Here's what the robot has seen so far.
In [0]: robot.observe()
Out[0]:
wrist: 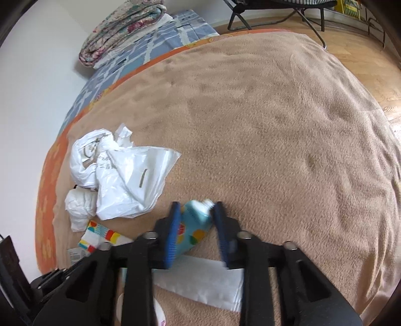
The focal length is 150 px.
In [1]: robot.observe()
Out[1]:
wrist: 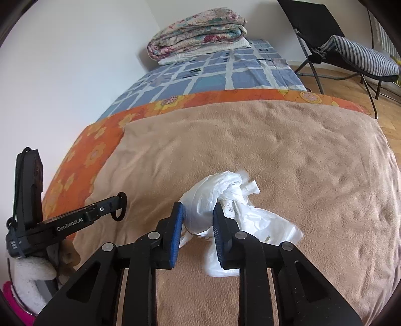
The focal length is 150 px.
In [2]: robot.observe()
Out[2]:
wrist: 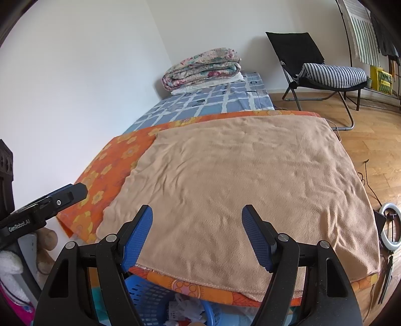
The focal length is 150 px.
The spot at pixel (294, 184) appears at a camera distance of 0.274 metres.
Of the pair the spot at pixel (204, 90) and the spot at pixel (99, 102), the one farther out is the spot at pixel (204, 90).
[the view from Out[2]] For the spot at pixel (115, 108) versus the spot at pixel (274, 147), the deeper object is the spot at pixel (115, 108).
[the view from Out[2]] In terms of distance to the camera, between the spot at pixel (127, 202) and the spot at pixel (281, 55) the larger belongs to the spot at pixel (281, 55).
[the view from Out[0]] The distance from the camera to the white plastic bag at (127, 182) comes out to 0.138 metres.
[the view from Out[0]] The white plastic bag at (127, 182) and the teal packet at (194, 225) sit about 0.076 metres from each other.
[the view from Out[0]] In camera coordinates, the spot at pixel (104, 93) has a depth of 0.368 metres.
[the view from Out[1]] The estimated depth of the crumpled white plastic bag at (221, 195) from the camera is 0.126 metres.
